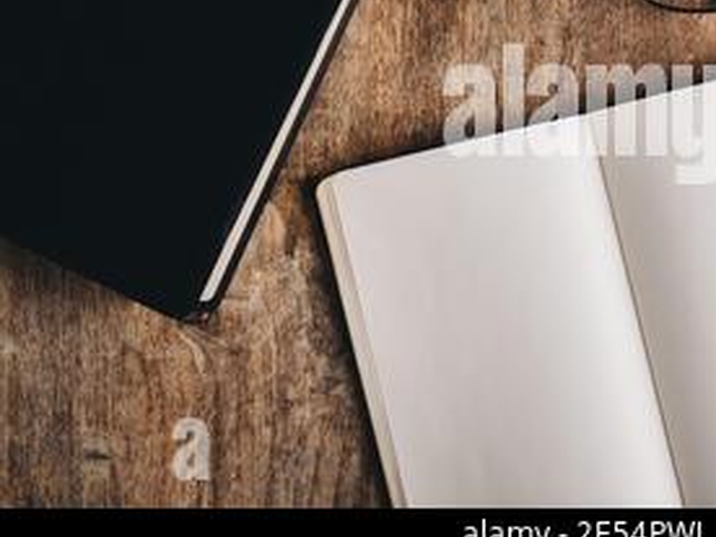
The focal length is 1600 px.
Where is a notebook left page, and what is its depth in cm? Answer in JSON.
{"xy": [496, 328], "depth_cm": 78.5}
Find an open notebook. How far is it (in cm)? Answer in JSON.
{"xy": [652, 312], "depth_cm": 79.6}
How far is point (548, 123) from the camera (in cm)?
78.9
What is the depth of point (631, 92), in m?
0.809
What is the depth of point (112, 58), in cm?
73.1
